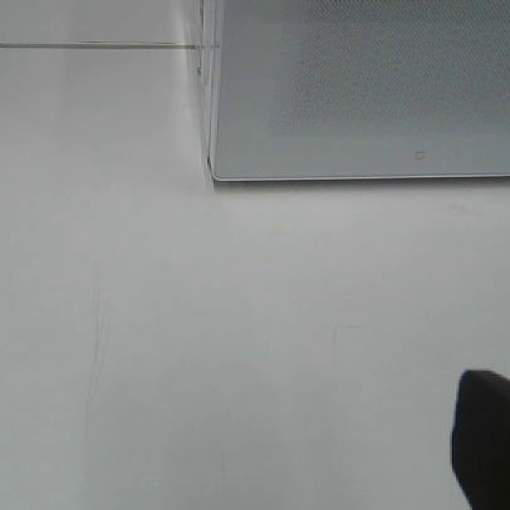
Question for the scene: gripper goes 0.2 m ahead in its facing direction — is the microwave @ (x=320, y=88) still beyond it? Return a boolean. true
Calculate the gripper-frame translation, excluding approach, that aligns the gripper with the microwave. 0.090 m right and 0.037 m up
